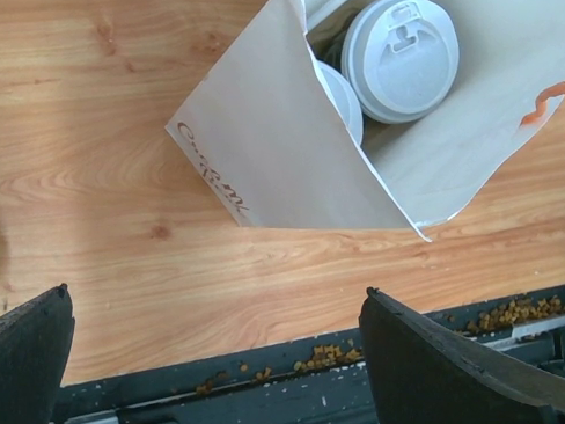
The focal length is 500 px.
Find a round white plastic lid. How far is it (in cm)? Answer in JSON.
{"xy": [401, 56], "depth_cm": 35.5}
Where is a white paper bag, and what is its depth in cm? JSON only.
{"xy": [541, 9], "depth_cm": 31.4}
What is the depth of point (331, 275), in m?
0.472
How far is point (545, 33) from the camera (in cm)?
31.3
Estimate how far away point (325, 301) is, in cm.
47.1
